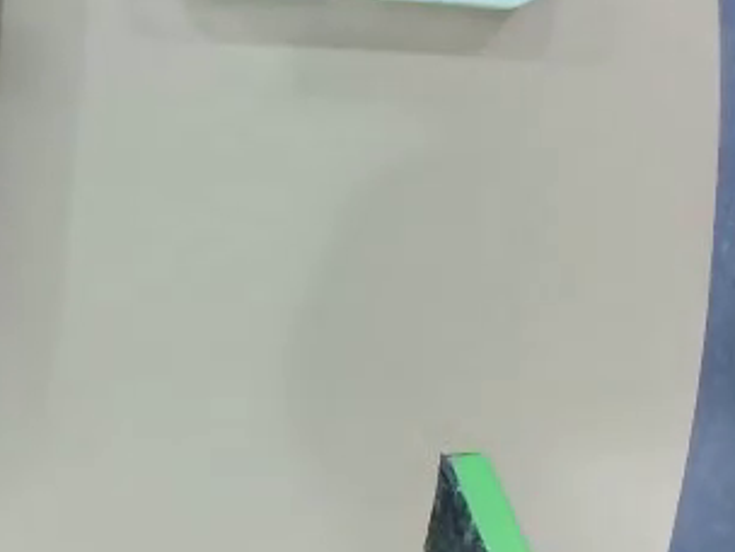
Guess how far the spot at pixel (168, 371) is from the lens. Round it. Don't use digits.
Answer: thirty-six centimetres
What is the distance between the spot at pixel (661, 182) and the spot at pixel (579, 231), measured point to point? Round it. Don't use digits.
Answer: five centimetres
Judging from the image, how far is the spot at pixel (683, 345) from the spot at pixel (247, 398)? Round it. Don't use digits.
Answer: twenty centimetres
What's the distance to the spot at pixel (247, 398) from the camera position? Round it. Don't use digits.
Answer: thirty-seven centimetres
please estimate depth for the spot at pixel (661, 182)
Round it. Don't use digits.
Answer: thirty-nine centimetres
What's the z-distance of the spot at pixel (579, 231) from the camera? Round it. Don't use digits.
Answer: thirty-eight centimetres
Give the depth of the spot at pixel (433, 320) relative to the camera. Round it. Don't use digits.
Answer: thirty-eight centimetres
